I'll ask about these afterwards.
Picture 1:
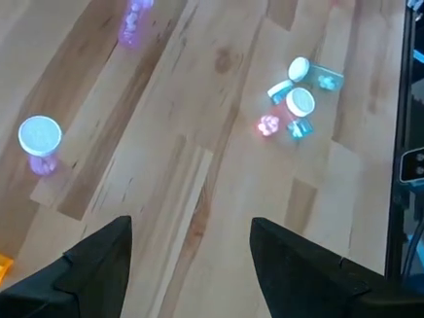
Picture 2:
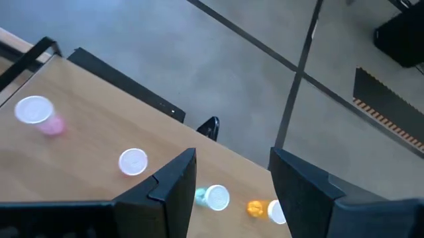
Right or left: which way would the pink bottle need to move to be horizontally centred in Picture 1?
right
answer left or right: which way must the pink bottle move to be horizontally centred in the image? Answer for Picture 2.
right
